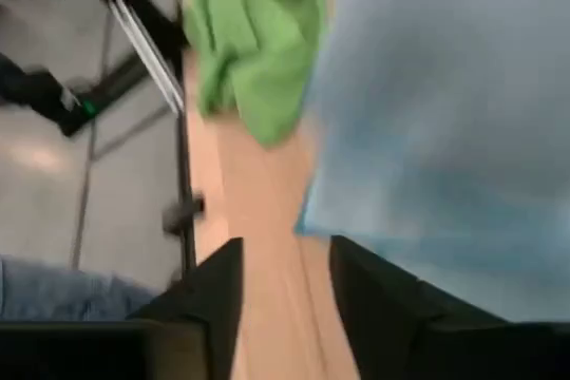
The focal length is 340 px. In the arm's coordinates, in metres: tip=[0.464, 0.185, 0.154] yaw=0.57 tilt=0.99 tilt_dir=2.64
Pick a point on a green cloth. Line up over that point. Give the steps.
Green cloth: pixel (252, 36)
Where the gripper would land: (411, 308)
Error right in the image ≈ -0.094 m
Error up in the image ≈ 0.280 m
Image right, in the arm's axes = (cos(yaw), sin(yaw)) = (cos(0.57), sin(0.57)) = (0.842, 0.540)
Image up, in the arm's axes = (-sin(yaw), cos(yaw)) = (-0.540, 0.842)
Move = error right * image right + error up * image up = -0.094 * (0.842, 0.540) + 0.280 * (-0.540, 0.842) = (-0.230, 0.185) m
Target = tip + move = (0.464, 0.185) + (-0.230, 0.185) = (0.234, 0.370) m
Length of the move = sqrt((-0.230)^2 + 0.185^2) = 0.295 m
Already lined up (within 0.02 m)? 0.295 >= 0.02, so no
